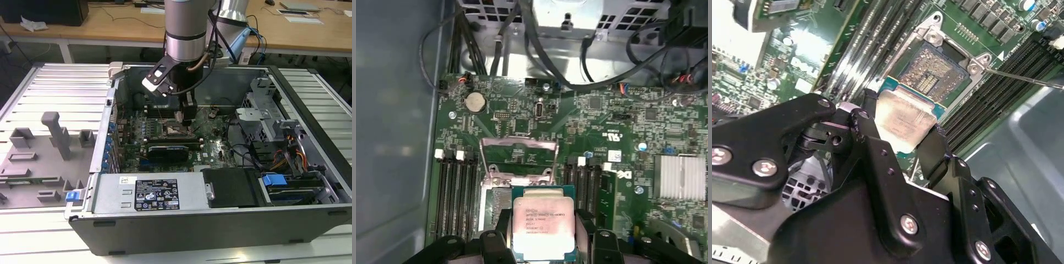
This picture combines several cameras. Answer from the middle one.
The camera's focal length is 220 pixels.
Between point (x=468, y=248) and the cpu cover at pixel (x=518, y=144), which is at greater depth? the cpu cover at pixel (x=518, y=144)
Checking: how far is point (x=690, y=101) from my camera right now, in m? around 0.225 m
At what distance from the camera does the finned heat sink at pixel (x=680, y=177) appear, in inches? around 8.3 in
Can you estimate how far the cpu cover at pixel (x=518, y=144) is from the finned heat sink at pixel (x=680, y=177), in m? around 0.163 m
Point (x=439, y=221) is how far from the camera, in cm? around 21.6 cm
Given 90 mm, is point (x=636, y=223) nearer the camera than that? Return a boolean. false
